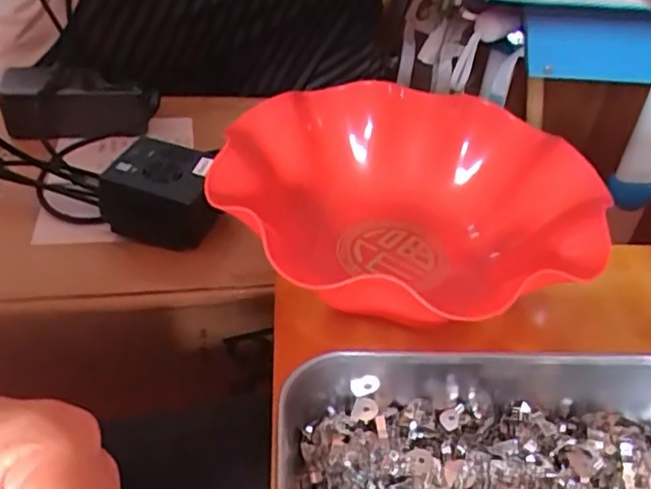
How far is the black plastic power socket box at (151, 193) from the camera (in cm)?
50.5
